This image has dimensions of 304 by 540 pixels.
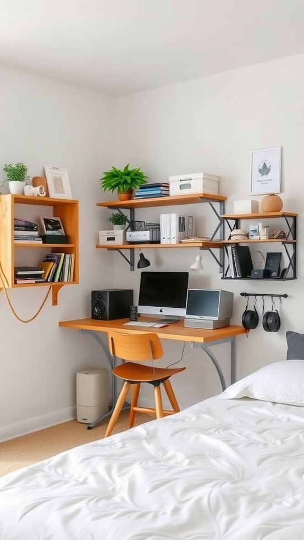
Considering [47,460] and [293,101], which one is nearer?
[47,460]

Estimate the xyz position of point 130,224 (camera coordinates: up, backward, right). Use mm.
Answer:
(387, -4790, -183)

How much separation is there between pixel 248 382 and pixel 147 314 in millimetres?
1768

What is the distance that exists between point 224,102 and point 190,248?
45.5 inches

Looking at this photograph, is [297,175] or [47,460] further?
[297,175]

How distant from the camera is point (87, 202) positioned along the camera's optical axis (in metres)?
4.76

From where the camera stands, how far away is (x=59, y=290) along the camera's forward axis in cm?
453

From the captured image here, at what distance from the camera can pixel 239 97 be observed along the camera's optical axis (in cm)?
418

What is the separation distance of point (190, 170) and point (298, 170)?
0.92m

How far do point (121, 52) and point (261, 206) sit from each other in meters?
1.42

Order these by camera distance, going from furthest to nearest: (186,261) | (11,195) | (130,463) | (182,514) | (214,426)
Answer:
(186,261) → (11,195) → (214,426) → (130,463) → (182,514)

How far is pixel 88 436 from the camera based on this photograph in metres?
4.21

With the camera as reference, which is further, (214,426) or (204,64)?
(204,64)

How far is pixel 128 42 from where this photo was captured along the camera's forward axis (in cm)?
364

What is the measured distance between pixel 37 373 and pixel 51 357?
0.18m

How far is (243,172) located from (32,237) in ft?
5.33

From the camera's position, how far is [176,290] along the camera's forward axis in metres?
4.41

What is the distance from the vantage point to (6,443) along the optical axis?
408cm

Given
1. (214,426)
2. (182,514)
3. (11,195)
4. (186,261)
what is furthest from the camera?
(186,261)

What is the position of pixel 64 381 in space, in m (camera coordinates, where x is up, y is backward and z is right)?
(-0.92, -4.62, -0.72)

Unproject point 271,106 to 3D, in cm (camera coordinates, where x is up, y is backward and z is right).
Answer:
(117, -402, 85)

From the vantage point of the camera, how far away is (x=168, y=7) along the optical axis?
3113 millimetres

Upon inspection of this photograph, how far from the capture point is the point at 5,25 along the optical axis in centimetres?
337
